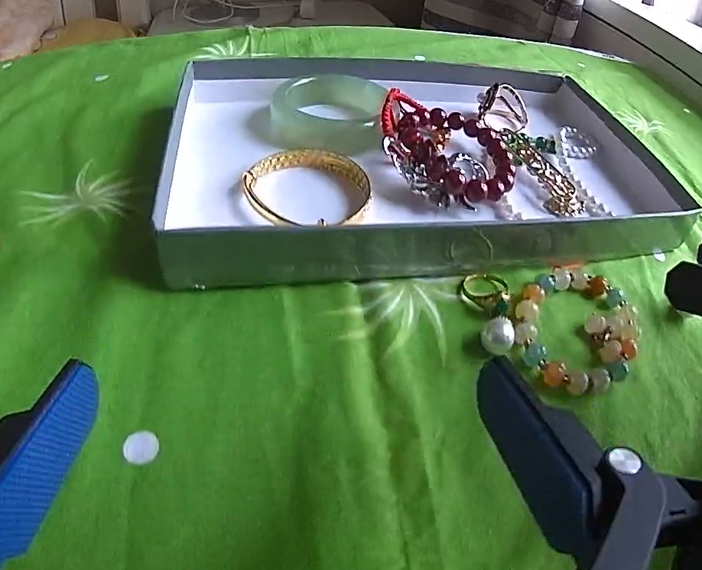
The range from the camera to the surface at (539, 140) is 28.6 cm.
From where the picture was taken, the surface at (310, 537) is about 12.8 cm away.
The distance separating the surface at (213, 351) and the surface at (469, 9) is roughly 83.1 cm.
Relative to the camera, the surface at (311, 487) sits at a depth of 13.9 cm.
The depth of the surface at (184, 291) is 18.2 cm.
From where the picture was taken, the surface at (469, 9) is about 74.6 cm away.
Depth-wise, of the surface at (213, 351) and the surface at (273, 563), the nearer is the surface at (273, 563).
